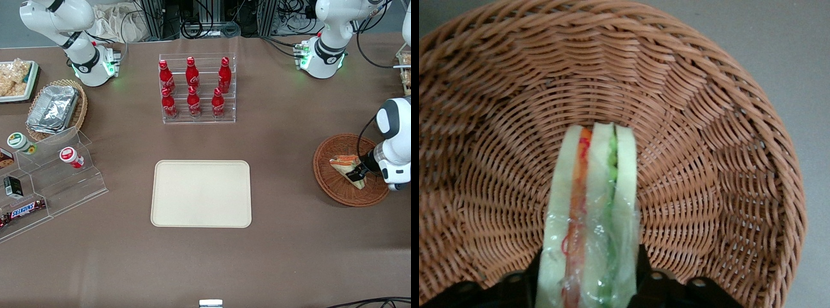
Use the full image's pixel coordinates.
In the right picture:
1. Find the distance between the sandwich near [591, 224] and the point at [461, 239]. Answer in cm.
About 12.8 centimeters, straight-line.
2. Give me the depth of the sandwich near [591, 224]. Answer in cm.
That's 14.1 centimeters.
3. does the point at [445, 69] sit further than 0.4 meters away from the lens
No
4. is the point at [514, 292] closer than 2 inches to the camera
No
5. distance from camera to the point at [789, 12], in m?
Maybe 0.181 meters.
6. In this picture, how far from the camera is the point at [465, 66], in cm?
Around 15.4 centimeters.
